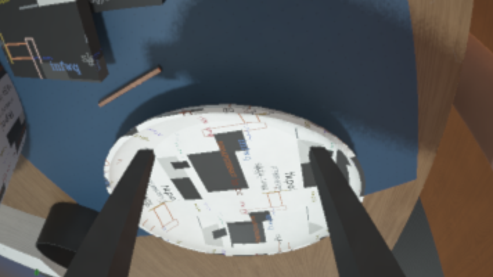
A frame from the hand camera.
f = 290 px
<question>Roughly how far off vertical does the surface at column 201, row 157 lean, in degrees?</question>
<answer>90</answer>
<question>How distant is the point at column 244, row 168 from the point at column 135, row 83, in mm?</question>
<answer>116</answer>
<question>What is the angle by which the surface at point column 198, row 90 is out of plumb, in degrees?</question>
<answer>90</answer>
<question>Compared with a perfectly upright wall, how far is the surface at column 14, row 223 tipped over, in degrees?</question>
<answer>0</answer>
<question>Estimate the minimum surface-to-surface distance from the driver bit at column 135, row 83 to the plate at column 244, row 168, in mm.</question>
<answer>26</answer>
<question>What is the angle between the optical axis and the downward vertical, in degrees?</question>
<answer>46</answer>
